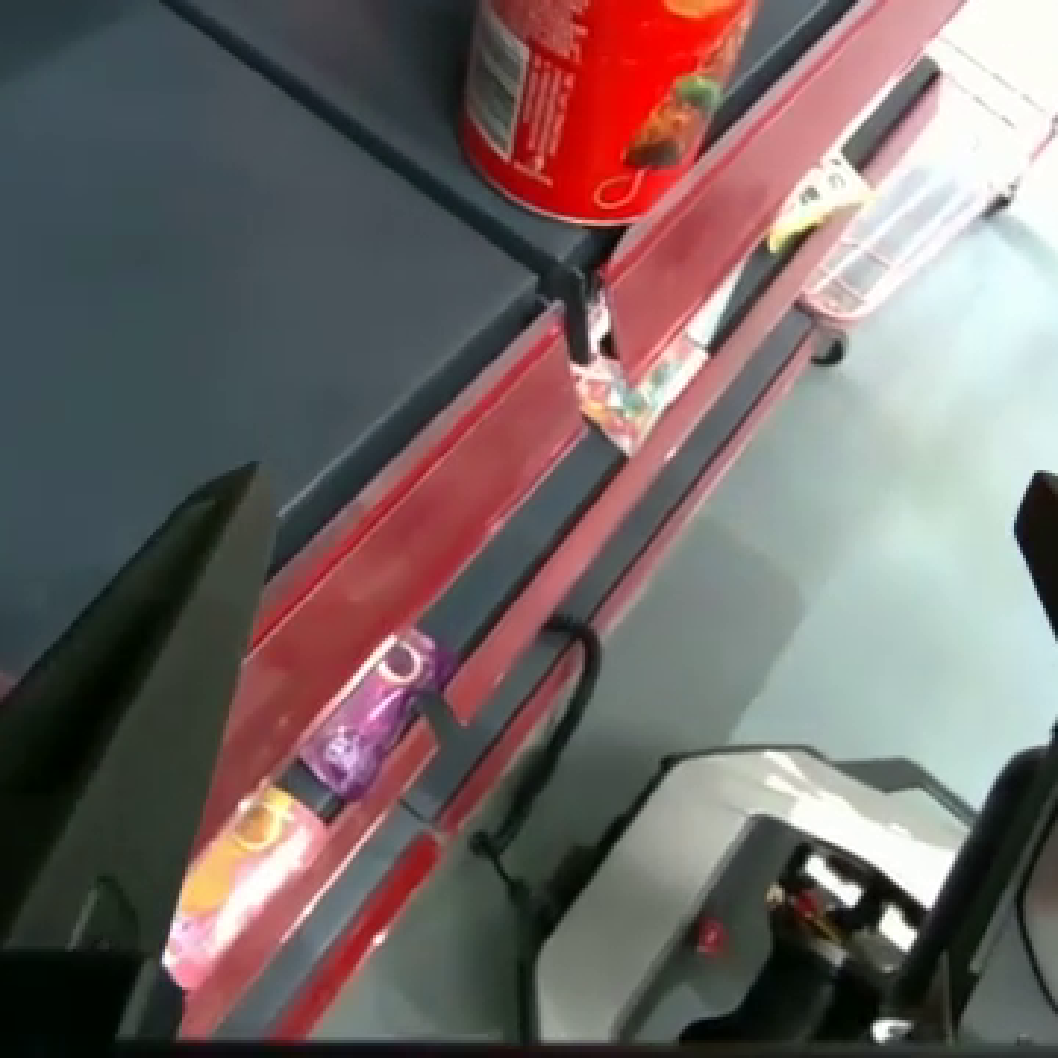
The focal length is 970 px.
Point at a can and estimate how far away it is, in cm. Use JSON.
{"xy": [598, 74], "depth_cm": 21.9}
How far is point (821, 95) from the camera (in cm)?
32.0
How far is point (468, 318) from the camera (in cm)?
24.0
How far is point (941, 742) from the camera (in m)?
1.31
